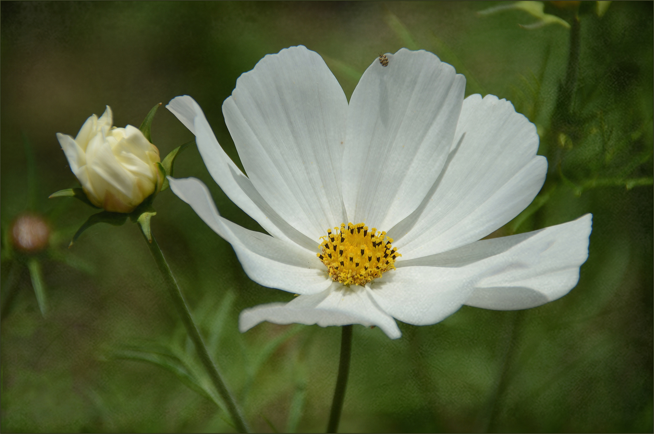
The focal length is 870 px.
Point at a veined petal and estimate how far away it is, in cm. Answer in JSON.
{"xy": [489, 273], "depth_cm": 13.4}
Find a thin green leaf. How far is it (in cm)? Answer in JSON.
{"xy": [165, 364], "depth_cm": 16.6}
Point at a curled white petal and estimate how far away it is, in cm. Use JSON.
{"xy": [292, 136], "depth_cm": 15.7}
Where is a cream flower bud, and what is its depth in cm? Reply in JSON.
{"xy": [113, 163], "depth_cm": 13.7}
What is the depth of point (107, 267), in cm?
24.3
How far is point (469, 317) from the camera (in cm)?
22.9
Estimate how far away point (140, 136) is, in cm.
14.1
